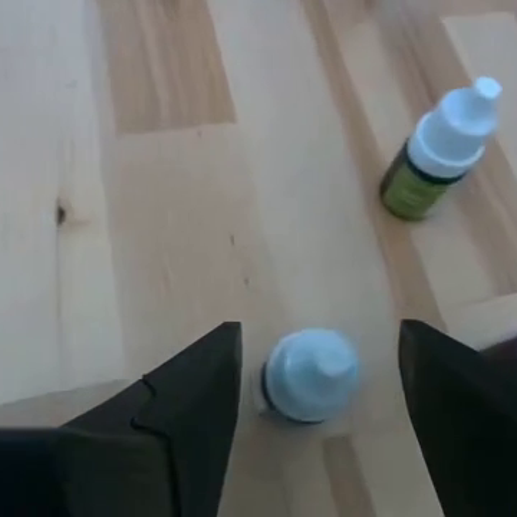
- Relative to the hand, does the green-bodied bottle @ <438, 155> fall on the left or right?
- right
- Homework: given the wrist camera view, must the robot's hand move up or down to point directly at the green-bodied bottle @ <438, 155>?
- up
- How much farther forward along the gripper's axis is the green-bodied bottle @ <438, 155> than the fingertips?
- roughly 2.3 cm
